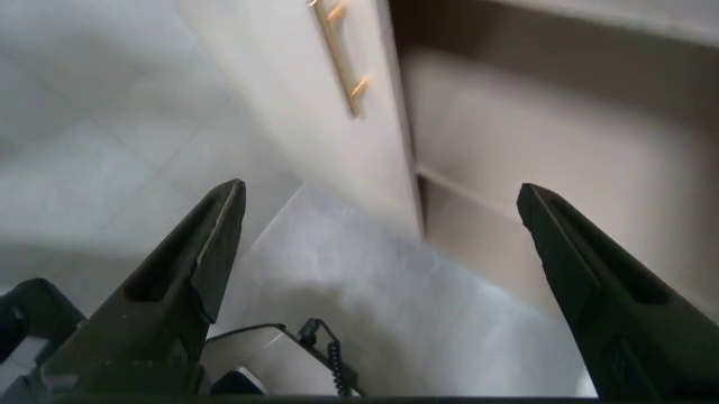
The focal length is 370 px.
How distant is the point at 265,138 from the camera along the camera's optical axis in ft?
2.937

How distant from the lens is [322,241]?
995 mm

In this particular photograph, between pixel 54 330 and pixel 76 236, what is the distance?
0.210 m

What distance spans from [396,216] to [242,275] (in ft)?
1.611

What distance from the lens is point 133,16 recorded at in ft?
1.848

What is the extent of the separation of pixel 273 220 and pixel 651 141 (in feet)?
2.850

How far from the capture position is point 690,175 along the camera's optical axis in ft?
1.463

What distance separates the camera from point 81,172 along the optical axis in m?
0.617

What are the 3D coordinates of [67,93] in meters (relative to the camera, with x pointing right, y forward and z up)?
(-0.438, 0.550, 0.161)

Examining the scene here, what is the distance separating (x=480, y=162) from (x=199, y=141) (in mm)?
564

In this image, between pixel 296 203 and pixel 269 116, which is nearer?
pixel 269 116

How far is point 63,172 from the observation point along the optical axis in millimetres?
597

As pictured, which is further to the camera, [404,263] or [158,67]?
[404,263]

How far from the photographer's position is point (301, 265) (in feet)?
3.216

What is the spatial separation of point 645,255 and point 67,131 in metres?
0.817

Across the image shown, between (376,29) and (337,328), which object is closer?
(376,29)

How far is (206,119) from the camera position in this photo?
2.455ft

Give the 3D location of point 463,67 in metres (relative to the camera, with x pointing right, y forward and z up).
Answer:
(0.175, 0.610, 0.220)

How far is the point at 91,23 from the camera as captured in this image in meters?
0.530

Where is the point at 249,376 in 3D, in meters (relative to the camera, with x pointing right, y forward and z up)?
(-0.200, 0.675, -0.326)

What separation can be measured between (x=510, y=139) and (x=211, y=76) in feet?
1.800

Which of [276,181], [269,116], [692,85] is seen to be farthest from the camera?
[276,181]

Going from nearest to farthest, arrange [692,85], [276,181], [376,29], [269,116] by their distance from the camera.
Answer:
1. [376,29]
2. [692,85]
3. [269,116]
4. [276,181]
